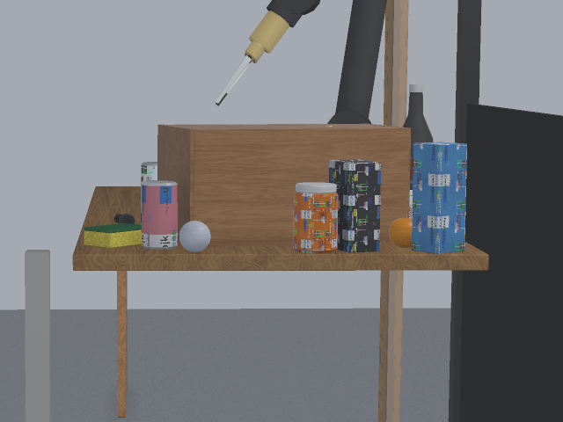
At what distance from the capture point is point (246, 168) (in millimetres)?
2828

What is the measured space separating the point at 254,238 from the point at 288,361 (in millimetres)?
3423

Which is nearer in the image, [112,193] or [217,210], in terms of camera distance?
[217,210]

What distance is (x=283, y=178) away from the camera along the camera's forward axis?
2858 millimetres

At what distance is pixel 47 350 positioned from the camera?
15.883 feet

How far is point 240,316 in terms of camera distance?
7.322 metres

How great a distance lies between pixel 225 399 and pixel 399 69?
1.456 meters

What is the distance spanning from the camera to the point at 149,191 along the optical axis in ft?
9.091

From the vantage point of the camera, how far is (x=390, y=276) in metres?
4.873

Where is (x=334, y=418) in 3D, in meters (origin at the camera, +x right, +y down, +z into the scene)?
(0.184, 0.717, 5.251)

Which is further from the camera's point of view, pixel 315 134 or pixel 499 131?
pixel 499 131

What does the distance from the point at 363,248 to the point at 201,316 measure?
4.561m

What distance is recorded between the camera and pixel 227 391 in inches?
222.39

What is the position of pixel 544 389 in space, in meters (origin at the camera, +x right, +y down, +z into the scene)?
(0.592, 0.403, 3.418)

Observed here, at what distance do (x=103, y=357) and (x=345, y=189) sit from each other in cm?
366.2

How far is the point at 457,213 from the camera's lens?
9.140ft

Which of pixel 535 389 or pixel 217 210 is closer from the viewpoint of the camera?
pixel 217 210
